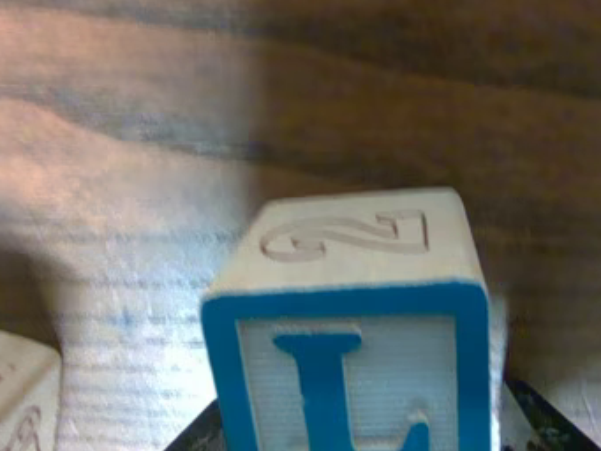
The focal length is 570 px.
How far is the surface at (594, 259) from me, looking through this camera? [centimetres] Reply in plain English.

The estimated depth of the surface at (594, 259) from the camera is 8.2 centimetres.

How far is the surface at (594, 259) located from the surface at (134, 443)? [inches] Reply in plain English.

From the surface at (594, 259) to the surface at (134, 443) it is 3.4 inches.

